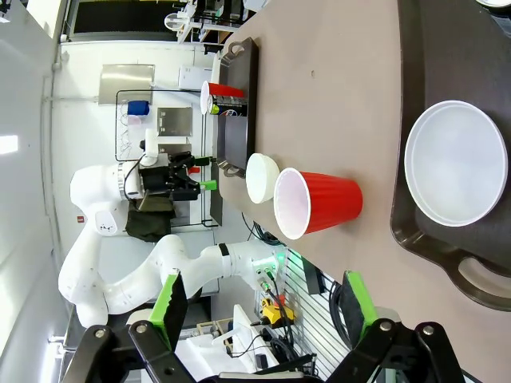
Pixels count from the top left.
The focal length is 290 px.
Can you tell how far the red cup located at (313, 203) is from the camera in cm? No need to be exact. Around 35 cm.
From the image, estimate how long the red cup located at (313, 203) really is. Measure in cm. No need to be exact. Around 13 cm.
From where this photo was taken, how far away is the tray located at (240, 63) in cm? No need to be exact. Around 82 cm.
